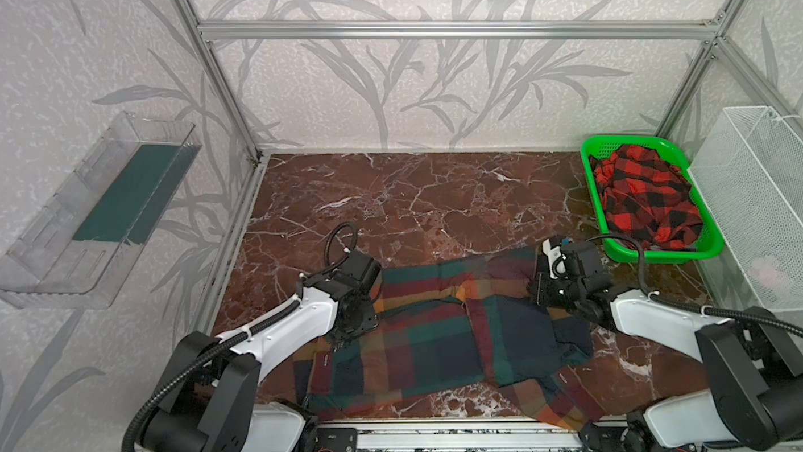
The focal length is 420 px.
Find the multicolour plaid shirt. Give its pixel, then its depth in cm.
(444, 321), 88.0 cm
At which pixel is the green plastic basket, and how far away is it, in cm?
(710, 244), 95.0 cm
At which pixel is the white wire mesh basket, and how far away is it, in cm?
(780, 238), 80.7 cm
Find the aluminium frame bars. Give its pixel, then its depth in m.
(212, 32), 0.965 m
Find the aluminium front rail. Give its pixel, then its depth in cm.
(444, 448), 77.2 cm
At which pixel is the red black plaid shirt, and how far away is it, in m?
(646, 198), 1.031 m
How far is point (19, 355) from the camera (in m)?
0.582
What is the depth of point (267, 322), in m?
0.521
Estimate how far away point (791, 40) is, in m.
0.808
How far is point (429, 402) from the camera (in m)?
0.813
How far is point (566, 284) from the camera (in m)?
0.799
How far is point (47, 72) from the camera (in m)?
0.620
